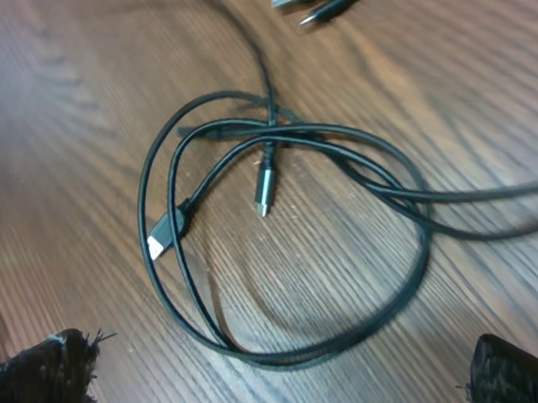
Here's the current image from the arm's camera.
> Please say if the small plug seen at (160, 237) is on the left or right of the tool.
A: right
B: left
B
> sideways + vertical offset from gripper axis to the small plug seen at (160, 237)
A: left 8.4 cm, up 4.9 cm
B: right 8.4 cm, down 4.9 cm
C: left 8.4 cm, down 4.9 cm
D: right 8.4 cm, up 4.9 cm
C
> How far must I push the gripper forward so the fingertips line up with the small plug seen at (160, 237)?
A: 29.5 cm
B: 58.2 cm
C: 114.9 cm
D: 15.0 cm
D
